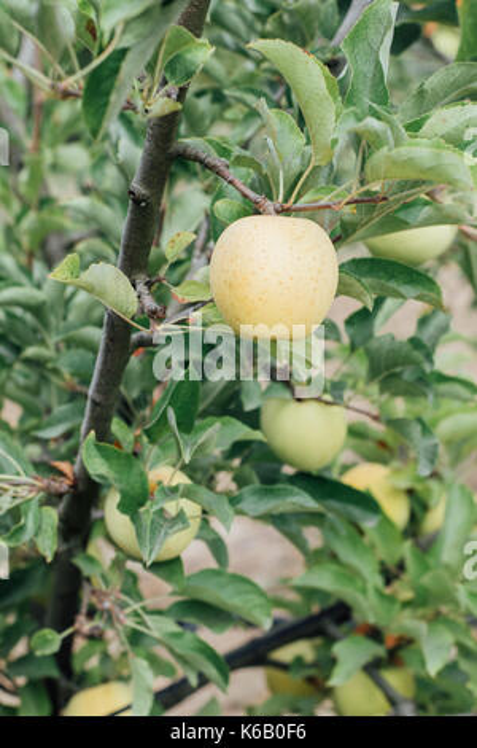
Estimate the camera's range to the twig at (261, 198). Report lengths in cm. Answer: About 74.8 centimeters.
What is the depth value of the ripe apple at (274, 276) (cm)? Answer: About 71.6 centimeters.
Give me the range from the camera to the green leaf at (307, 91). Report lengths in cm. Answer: About 71.7 centimeters.
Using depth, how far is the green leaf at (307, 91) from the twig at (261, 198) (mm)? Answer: About 70 millimeters.
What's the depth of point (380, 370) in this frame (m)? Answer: About 1.107 meters.
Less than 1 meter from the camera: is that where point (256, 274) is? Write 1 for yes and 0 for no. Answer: 1
